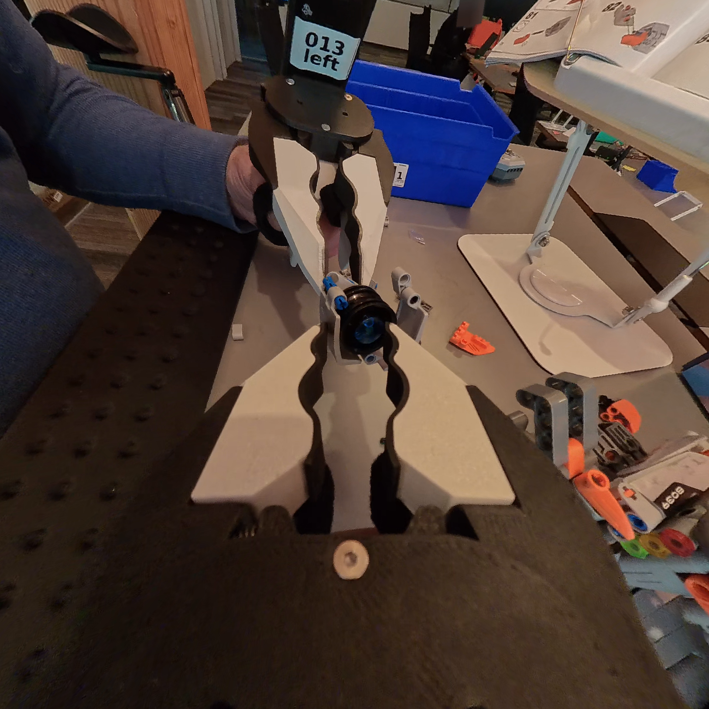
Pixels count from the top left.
The spot at pixel x=44, y=609 lies at roughly thirteen centimetres from the camera.
The camera sees the spot at pixel x=647, y=351 at a depth of thirty-one centimetres.
Of the spot at pixel x=441, y=238 and the spot at pixel x=507, y=562, the one nearer the lens is the spot at pixel x=507, y=562.
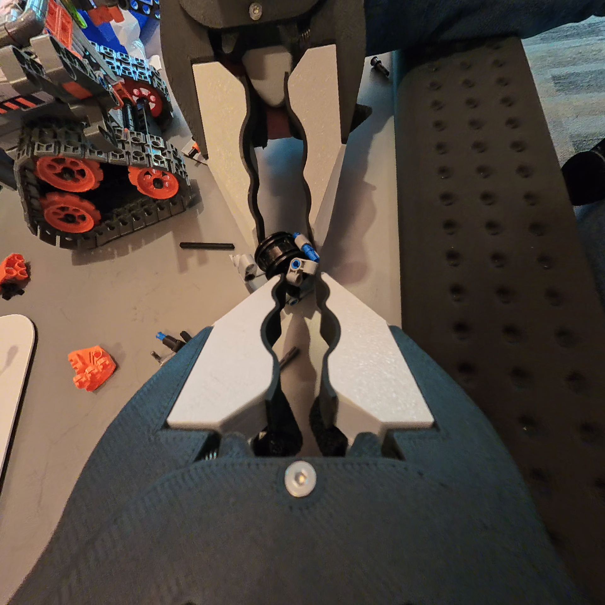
The spot at pixel x=68, y=404 lies at roughly eighteen centimetres from the camera.
The camera sees the spot at pixel x=544, y=199 at a depth of fifteen centimetres.
Of the spot at pixel x=279, y=60 and the spot at pixel x=362, y=14, the one nearer the lens is the spot at pixel x=362, y=14.
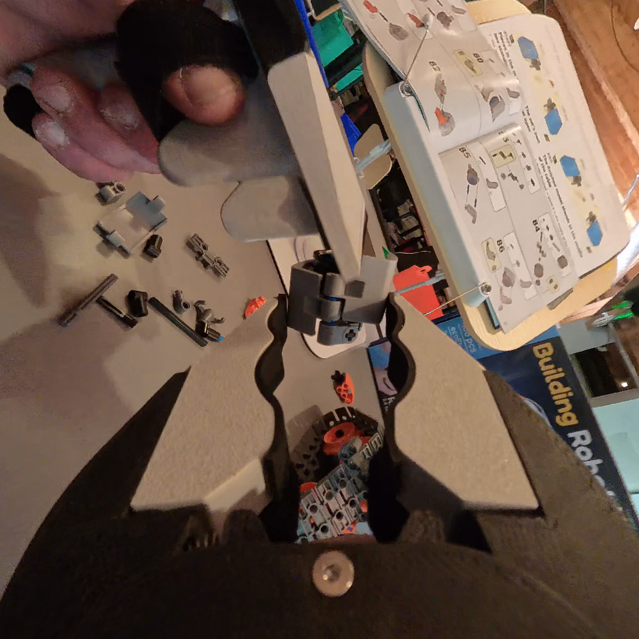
The spot at pixel x=89, y=271 lies at roughly twenty-one centimetres from the camera.
The camera sees the spot at pixel x=401, y=314 at a depth of twelve centimetres.
Of the spot at pixel x=367, y=431 and the spot at pixel x=524, y=360, the one nearer the lens is the spot at pixel x=367, y=431.
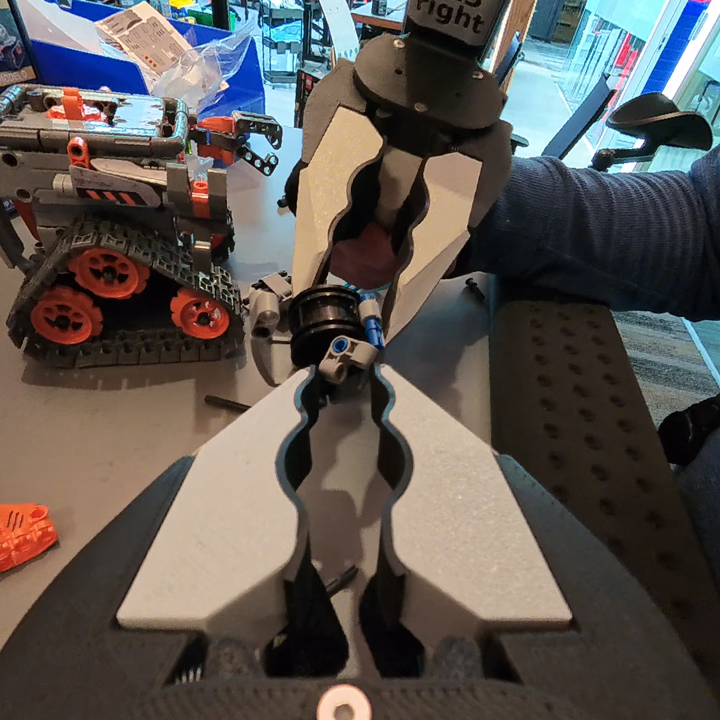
The spot at pixel x=335, y=525 lies at roughly twenty centimetres from the camera.
The camera sees the spot at pixel x=570, y=501 at a depth of twenty-one centimetres.
Of the spot at pixel x=54, y=570 and the spot at pixel x=155, y=634, the one nearer the lens is the spot at pixel x=155, y=634.
